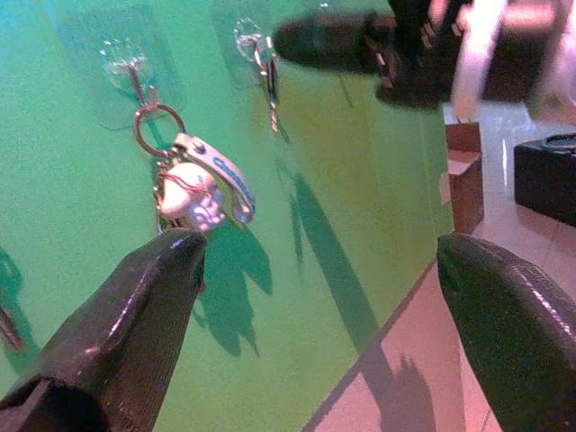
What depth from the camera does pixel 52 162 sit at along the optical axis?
0.529ft

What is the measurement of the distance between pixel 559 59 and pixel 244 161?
0.169 m

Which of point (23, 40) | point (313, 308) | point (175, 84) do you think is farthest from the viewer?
point (313, 308)

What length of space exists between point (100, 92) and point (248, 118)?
92 millimetres

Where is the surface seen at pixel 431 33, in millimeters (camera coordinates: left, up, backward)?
(-59, 78, -156)

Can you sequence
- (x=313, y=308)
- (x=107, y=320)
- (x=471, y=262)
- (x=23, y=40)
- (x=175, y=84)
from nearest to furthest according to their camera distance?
(x=107, y=320) → (x=471, y=262) → (x=23, y=40) → (x=175, y=84) → (x=313, y=308)

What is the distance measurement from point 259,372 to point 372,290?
0.159 meters

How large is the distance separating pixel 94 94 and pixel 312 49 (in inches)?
4.37

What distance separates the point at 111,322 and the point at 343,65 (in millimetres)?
175

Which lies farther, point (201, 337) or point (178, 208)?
point (201, 337)

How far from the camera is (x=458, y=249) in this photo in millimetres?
90

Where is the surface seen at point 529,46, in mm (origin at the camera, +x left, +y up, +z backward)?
(-94, 67, -144)

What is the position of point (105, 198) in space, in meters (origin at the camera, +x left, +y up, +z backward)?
(0.091, 0.009, -0.178)

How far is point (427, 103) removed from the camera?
173 millimetres

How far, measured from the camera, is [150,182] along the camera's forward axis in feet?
0.632

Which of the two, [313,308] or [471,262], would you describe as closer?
[471,262]

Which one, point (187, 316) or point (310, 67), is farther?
point (310, 67)

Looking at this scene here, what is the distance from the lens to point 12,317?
6.07 inches

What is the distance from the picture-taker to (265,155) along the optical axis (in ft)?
0.827

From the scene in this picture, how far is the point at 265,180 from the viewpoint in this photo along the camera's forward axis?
0.836 feet

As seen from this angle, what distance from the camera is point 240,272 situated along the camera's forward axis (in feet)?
0.803

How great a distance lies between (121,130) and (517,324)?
0.181 m

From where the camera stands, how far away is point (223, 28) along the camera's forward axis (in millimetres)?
222
